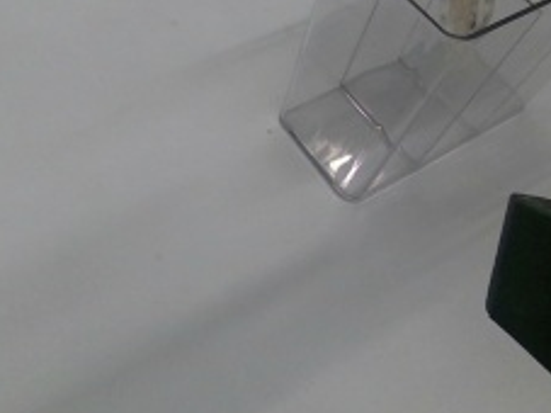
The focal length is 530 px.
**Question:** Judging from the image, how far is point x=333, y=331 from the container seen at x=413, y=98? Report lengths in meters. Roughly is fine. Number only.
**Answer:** 0.10

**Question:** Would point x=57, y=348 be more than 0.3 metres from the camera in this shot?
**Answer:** nope

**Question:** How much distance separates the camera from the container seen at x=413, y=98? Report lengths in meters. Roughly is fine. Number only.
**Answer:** 0.19

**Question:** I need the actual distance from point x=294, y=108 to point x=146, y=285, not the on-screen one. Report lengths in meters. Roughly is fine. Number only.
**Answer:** 0.11

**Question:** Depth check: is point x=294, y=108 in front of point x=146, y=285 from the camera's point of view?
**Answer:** nope

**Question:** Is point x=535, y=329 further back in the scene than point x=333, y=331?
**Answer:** nope

